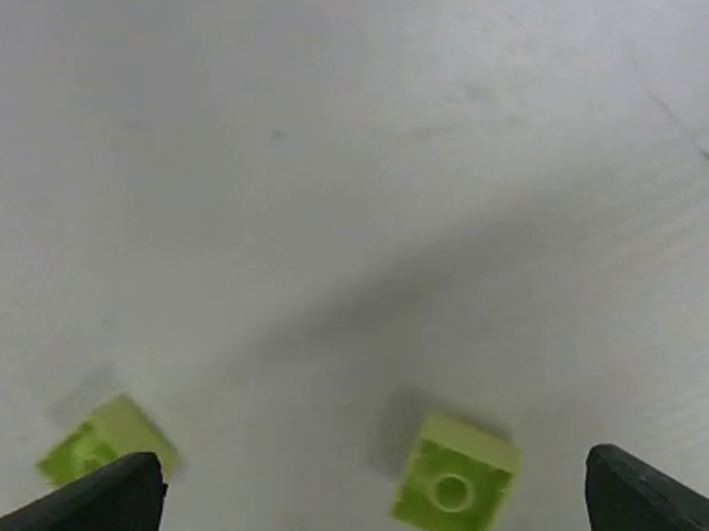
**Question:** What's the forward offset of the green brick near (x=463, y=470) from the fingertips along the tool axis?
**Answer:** 0.038 meters

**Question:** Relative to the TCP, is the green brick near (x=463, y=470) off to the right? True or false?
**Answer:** True

